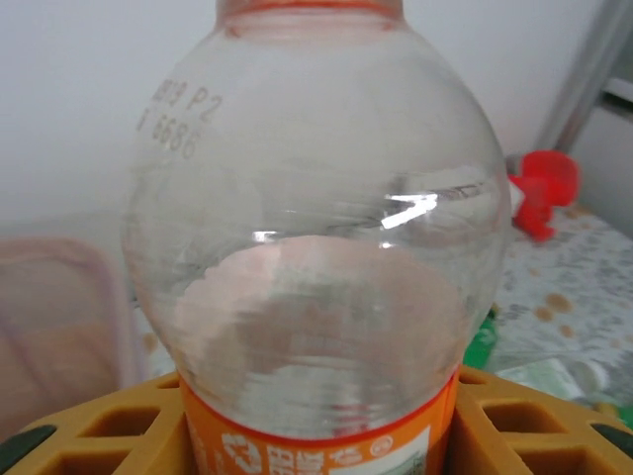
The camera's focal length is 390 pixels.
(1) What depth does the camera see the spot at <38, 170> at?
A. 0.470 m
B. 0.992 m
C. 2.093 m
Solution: A. 0.470 m
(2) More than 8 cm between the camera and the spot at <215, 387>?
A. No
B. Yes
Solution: A. No
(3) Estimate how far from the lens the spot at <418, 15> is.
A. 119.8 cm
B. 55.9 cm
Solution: B. 55.9 cm
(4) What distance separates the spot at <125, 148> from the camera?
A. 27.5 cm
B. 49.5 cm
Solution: B. 49.5 cm
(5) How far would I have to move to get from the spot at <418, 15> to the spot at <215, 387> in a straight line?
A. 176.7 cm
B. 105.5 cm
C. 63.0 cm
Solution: C. 63.0 cm
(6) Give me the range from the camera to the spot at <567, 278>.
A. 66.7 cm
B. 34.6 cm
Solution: A. 66.7 cm
